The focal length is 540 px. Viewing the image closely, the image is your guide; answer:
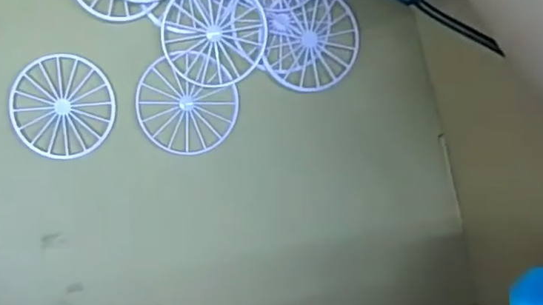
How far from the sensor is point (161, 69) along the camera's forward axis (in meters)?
0.270

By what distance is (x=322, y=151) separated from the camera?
303 mm

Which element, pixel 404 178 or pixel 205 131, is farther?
pixel 404 178

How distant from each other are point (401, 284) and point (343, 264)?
32 millimetres

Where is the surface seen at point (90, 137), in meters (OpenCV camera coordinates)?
(-0.089, -0.008, 0.258)

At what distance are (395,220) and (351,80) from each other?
0.256 ft

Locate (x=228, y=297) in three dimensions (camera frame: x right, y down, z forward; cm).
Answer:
(-2.3, 7.8, 28.8)

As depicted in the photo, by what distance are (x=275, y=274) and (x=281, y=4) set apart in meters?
0.139

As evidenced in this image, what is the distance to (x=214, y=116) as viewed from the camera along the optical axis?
0.911 ft

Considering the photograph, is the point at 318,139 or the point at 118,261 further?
the point at 318,139

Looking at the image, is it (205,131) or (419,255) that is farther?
(419,255)

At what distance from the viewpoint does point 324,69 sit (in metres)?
0.293

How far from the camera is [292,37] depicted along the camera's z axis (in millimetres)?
288

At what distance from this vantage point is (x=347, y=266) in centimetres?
29.9

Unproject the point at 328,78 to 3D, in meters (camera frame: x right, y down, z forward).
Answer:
(0.027, -0.037, 0.293)

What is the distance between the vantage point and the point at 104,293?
262mm

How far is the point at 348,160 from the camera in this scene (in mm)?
304

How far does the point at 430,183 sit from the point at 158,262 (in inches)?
5.99

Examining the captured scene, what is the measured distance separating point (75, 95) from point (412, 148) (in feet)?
0.590

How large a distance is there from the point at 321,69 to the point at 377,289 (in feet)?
0.388

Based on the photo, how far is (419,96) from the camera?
31.2 cm
